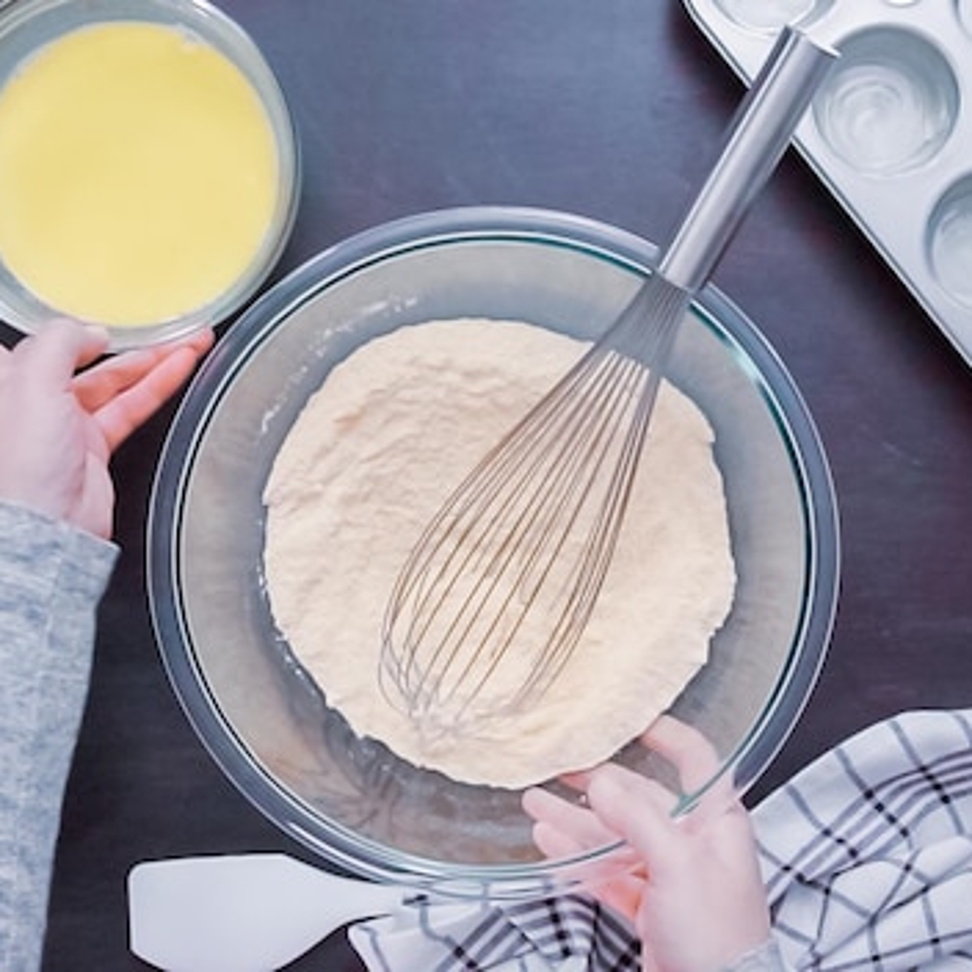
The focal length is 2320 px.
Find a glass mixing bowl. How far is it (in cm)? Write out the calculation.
Location: (230, 539)
Edge pixels: (175, 677), (793, 385)
Apparent size = √((793 - 175)² + (677 - 385)²) = 684 px
True size ≈ 27.3 cm
Distance from the camera = focal length · true size / apparent size = 2320 · 27.3 / 684 = 92.6 cm
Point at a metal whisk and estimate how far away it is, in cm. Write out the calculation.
Location: (570, 465)
Edge pixels: (421, 724), (813, 45)
Apparent size = √((813 - 421)² + (724 - 45)²) = 784 px
True size ≈ 31.3 cm
Distance from the camera = focal length · true size / apparent size = 2320 · 31.3 / 784 = 92.6 cm
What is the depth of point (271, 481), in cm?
92.4
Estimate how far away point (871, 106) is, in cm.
97.8
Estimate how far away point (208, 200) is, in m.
0.908
